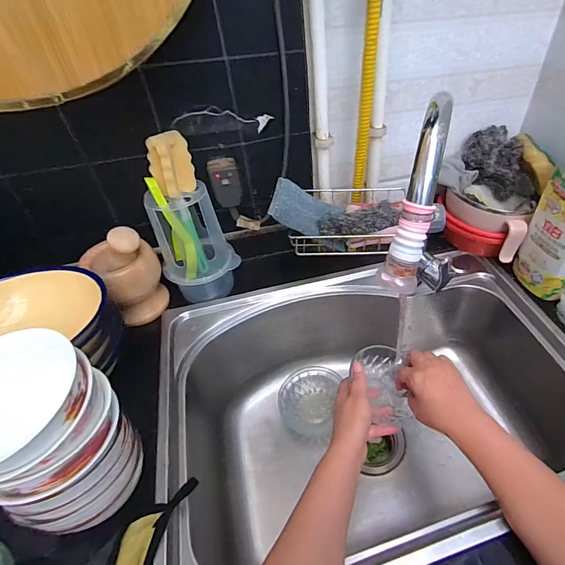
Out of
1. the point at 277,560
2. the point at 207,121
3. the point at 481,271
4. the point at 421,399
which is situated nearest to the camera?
the point at 277,560

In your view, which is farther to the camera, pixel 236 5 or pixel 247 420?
pixel 247 420

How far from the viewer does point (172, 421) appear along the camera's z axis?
501mm

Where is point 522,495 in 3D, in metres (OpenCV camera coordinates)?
(0.236, 0.208, 0.334)

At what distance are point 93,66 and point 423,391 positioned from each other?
0.502 m

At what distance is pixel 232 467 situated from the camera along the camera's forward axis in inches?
24.21

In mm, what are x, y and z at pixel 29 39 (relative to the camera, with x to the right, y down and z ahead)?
(-220, -216, 357)

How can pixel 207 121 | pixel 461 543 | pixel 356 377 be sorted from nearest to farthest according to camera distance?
1. pixel 461 543
2. pixel 356 377
3. pixel 207 121

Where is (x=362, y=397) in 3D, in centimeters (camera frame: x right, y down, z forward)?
(10.4, 14.4, 45.7)

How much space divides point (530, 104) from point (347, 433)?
0.647m

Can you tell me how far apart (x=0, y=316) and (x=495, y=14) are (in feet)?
2.569

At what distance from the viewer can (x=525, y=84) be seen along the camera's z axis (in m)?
0.589

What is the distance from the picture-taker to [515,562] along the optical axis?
34.3 centimetres

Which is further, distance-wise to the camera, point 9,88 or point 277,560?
point 9,88

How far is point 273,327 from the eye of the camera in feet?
2.202

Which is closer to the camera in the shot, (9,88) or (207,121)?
(9,88)

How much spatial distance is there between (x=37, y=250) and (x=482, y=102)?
2.452ft

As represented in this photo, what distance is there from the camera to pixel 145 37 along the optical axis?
0.384 metres

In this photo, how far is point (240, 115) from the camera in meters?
0.550

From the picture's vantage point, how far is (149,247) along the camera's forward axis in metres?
0.598

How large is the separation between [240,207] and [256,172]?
68mm

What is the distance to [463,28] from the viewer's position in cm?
51.2

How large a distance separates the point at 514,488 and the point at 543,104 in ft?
2.013
